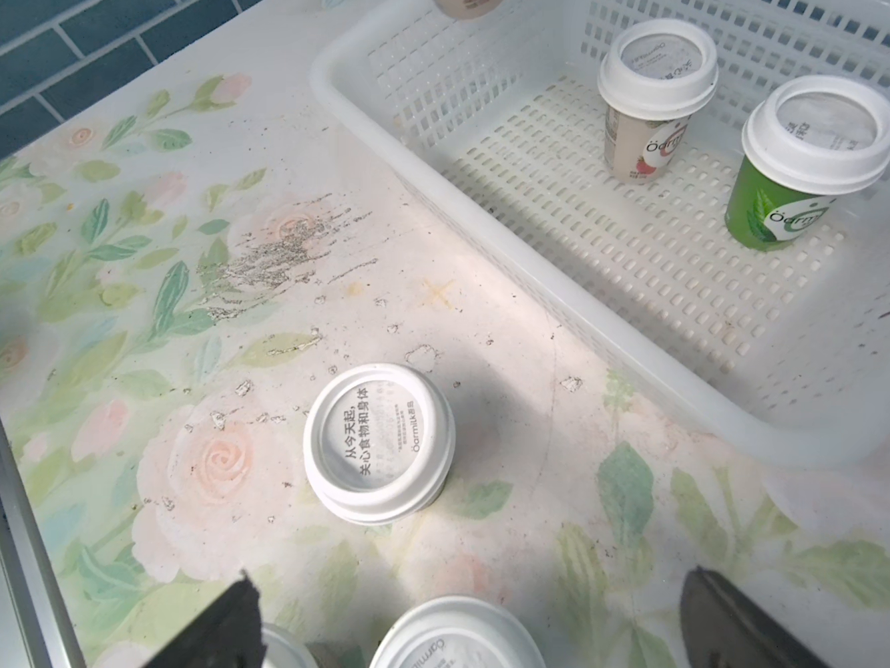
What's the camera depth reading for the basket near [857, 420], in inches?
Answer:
6.2 inches
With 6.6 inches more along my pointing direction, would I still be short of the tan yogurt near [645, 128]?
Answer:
yes
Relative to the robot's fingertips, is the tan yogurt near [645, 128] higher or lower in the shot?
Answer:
higher
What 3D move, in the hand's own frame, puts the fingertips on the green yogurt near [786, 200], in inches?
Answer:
right 7.2 inches, up 1.5 inches, forward 8.0 inches
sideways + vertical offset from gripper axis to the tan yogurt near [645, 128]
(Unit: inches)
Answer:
right 4.5 inches, up 2.7 inches
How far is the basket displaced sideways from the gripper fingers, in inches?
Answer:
right 5.4 inches
